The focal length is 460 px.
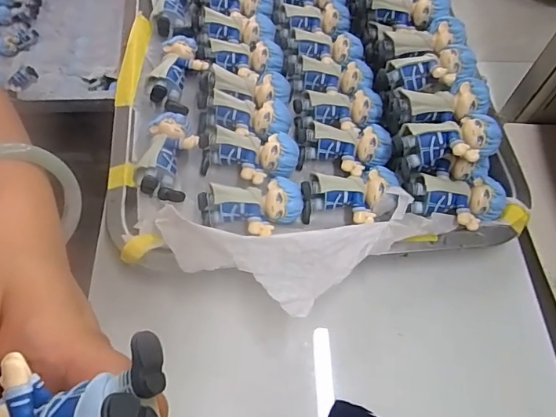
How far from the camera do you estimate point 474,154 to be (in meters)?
0.262

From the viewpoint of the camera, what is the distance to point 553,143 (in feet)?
1.033

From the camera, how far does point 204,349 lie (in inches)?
10.11

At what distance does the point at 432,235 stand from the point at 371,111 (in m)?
0.097

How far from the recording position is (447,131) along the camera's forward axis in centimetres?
26.9

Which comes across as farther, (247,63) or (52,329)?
(247,63)

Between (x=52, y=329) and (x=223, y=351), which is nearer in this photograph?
(x=52, y=329)

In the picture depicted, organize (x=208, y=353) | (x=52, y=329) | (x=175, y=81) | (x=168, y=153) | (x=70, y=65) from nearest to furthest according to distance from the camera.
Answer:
(x=52, y=329)
(x=208, y=353)
(x=168, y=153)
(x=175, y=81)
(x=70, y=65)

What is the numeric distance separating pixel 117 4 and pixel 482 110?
2.297 feet

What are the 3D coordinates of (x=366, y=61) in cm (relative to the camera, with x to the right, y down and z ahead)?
(6.6, -10.9, 33.8)

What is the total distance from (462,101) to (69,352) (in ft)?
0.826

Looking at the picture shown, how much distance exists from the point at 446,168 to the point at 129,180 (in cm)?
20.0

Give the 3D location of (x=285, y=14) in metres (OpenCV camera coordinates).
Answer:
(0.006, -0.151, 0.356)

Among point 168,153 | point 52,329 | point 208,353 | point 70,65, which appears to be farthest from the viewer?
point 70,65

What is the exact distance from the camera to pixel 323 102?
1.015ft

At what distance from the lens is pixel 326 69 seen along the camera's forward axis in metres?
0.323

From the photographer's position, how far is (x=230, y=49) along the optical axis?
331 millimetres

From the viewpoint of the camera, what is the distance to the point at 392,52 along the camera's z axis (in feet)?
1.024

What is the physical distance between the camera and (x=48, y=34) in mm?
745

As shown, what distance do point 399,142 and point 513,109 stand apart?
0.108 metres

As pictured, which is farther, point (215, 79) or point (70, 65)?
point (70, 65)

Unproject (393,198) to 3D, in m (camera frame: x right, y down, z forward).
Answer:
(0.069, -0.006, 0.273)

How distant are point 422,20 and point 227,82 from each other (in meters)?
0.147
